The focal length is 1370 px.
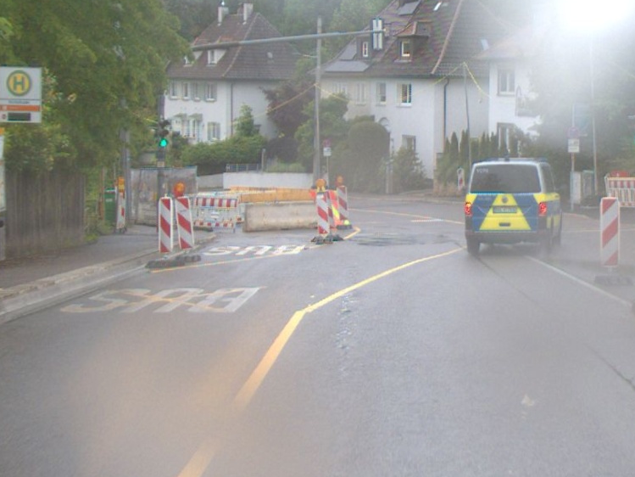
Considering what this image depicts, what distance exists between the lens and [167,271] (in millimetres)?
24976

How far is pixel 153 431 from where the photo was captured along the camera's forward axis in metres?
8.91

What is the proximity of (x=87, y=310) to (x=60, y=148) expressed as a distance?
12257mm

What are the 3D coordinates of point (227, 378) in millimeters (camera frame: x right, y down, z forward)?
(-730, 1091, 11429)

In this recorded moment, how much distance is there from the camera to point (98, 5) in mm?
29162

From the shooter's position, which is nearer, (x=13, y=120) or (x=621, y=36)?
(x=13, y=120)

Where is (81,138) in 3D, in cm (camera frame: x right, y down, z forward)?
(-499, -204, 2978)

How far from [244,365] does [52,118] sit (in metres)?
17.8

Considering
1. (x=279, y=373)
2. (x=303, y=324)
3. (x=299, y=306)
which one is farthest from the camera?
(x=299, y=306)

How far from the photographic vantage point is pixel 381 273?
23.3 m

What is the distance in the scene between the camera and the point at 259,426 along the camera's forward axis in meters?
8.96

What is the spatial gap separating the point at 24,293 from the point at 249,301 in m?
2.88

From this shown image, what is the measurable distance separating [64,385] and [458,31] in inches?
2701

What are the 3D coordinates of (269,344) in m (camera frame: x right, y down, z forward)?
(-0.46, 0.99, 13.60)

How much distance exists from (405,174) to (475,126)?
5127 millimetres

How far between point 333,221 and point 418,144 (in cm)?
4070

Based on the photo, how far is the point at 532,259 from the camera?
26582mm

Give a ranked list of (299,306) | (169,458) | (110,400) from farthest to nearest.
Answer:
(299,306) > (110,400) > (169,458)

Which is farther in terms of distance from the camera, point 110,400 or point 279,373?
point 279,373

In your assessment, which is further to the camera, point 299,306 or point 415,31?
point 415,31

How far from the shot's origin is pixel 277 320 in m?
15.8

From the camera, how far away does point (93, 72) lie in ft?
99.9

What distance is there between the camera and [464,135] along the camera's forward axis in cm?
6631
